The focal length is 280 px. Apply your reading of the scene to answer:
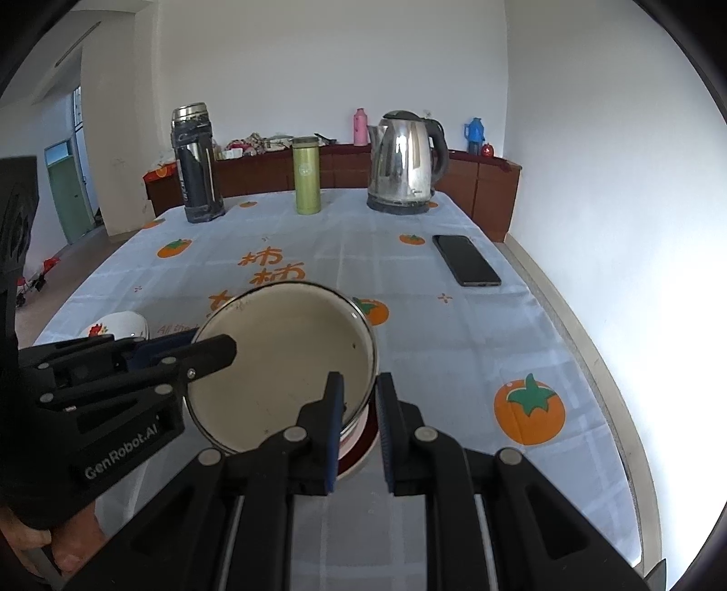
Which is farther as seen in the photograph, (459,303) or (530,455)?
(459,303)

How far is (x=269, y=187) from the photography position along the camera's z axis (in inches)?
85.48

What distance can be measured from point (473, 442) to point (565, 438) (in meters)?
0.105

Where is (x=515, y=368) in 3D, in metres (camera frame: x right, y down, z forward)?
(0.176, 0.063, 0.266)

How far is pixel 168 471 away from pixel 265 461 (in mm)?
204

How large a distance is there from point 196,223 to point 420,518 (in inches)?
30.60

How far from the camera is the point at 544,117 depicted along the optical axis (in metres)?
1.331

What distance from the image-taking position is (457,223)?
0.584 m

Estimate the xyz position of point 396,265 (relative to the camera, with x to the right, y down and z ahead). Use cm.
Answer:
(6.5, -7.2, 43.2)

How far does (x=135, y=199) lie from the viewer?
2.464 meters

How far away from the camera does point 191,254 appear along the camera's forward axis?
48.9 cm

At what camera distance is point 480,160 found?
191.7 centimetres

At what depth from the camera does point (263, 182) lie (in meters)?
2.136

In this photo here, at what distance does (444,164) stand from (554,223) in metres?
1.509

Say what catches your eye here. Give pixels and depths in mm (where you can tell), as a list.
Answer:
- bowl (282, 358): 161 mm
- wooden cabinet (454, 177): 2024 mm
- pink plate (358, 441)

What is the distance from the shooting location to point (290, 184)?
2.159m

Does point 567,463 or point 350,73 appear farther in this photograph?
point 350,73
